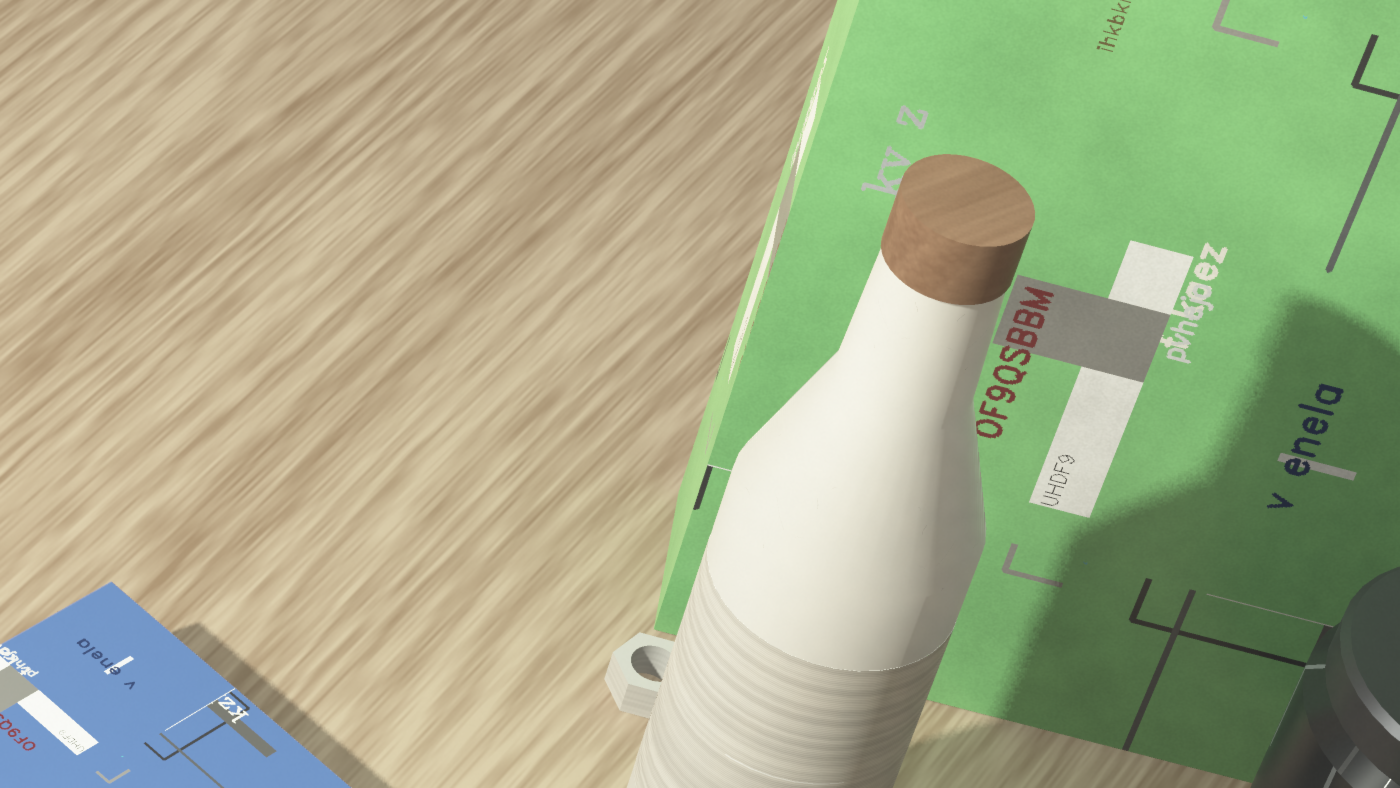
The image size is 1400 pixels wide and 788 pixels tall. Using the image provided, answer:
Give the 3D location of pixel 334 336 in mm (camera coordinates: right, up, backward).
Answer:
(-98, 15, -1353)

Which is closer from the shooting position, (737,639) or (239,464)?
(737,639)

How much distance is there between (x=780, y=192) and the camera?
1.25 m

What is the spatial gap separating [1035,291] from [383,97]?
0.29m

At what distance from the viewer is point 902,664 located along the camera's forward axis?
3.746ft

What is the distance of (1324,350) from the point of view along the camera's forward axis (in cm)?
121.2

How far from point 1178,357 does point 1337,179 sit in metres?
0.07

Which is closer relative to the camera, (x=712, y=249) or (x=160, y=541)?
(x=160, y=541)

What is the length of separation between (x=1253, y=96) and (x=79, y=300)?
344mm

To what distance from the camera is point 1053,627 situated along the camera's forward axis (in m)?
1.28

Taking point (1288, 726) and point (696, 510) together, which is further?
point (696, 510)

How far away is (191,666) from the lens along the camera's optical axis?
1.21 meters

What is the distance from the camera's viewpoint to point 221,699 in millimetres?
1205

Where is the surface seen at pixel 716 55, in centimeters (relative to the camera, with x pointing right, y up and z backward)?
(0.5, 10.0, -148.3)

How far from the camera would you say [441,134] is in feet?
4.68

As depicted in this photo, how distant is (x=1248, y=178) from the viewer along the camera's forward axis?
1181 mm

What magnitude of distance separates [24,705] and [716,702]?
0.17 meters
